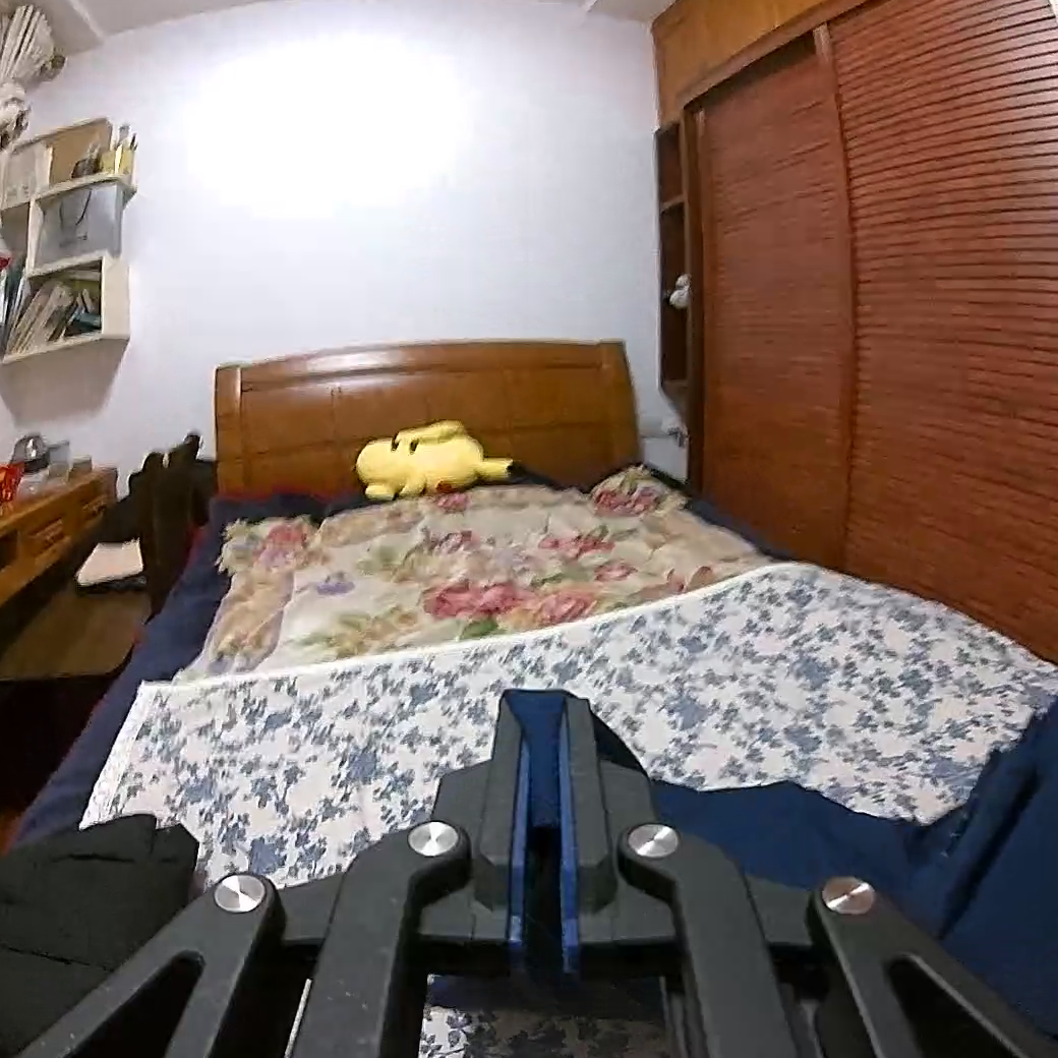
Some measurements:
### Getting the black garment located at (90, 889) to the wooden headboard located at (552, 407) means moving it which way on screen, right or left?
Right.

### In the picture, would the black garment located at (90, 889) be moved right or left to get to the yellow plush toy?
Right.

### Would a robot that picked up the yellow plush toy and carried it to the black garment located at (90, 889) need to move it farther from the camera or closer to the camera?
Closer.

### Look at the black garment located at (90, 889). Is the wooden headboard located at (552, 407) closer to the camera than that, or farther?
Farther.

### Quick one: in the image, is the black garment located at (90, 889) down or up from the yellow plush toy?
Down.

